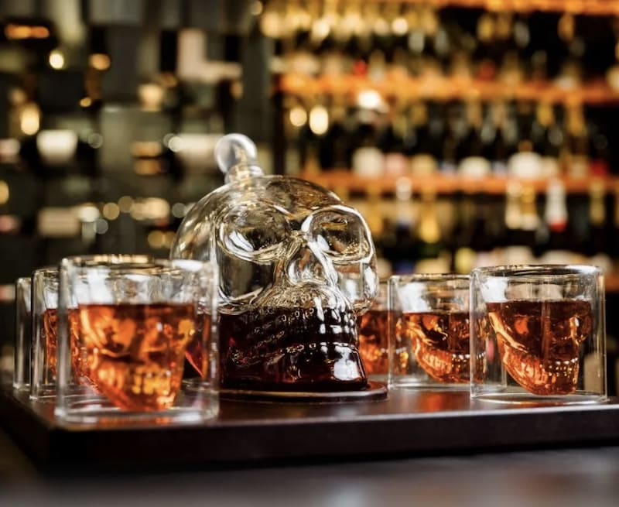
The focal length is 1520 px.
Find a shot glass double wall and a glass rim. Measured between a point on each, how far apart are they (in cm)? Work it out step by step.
Shot glass double wall: pixel (138, 339), depth ≈ 66.5 cm
Glass rim: pixel (133, 262), depth ≈ 67.1 cm
Gap across the image ≈ 3.4 cm
Depth gap = 67.1 − 66.5 = 0.6 cm
Distance = √(gap across the image² + depth gap²) = √(3.4² + 0.6²) = 3.5 cm
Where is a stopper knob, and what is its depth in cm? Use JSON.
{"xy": [237, 157], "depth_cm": 90.0}
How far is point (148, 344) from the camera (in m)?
0.666
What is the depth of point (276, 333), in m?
0.766
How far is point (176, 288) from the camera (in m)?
0.672
